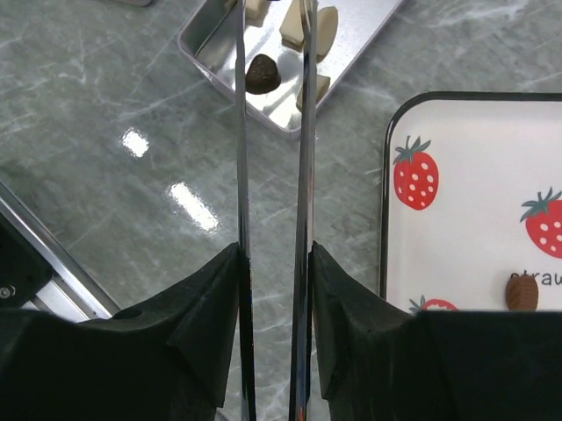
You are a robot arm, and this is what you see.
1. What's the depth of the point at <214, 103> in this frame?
Around 306 millimetres
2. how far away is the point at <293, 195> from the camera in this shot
Around 310 millimetres
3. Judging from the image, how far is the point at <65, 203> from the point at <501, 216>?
Around 396 millimetres
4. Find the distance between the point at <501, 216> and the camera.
Around 309 millimetres
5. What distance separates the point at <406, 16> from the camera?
Around 299 millimetres
